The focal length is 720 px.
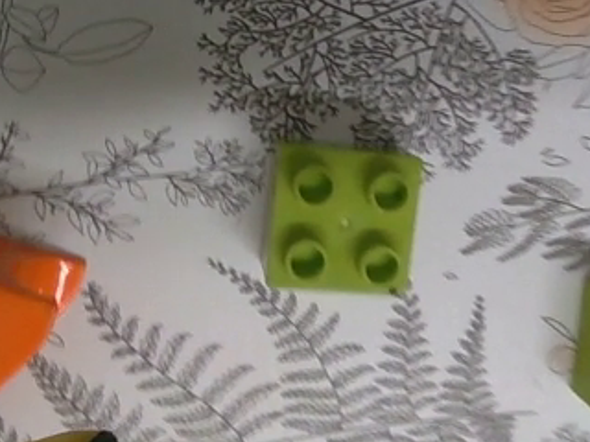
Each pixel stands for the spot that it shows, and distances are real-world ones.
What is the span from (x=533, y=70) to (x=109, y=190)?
10.5cm

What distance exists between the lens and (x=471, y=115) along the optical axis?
0.17 m

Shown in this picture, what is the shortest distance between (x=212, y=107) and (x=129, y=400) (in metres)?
0.07

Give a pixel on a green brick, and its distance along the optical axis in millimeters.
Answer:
[342, 216], 154 millimeters

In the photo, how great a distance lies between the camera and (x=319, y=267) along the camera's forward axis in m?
0.15

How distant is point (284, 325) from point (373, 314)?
0.02m

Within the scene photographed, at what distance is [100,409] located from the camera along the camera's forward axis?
17.9 cm

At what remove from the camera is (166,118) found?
0.545ft

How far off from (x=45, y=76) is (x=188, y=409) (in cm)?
8.6

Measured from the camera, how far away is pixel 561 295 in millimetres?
185

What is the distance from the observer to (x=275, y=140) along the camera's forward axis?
169 millimetres

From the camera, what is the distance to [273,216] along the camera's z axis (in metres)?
0.15

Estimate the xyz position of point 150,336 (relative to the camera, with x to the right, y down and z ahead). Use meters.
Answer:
(-0.034, 0.028, 0.176)

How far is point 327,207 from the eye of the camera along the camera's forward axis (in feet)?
0.50

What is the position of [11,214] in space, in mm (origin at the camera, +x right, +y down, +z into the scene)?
(-64, -2, 167)
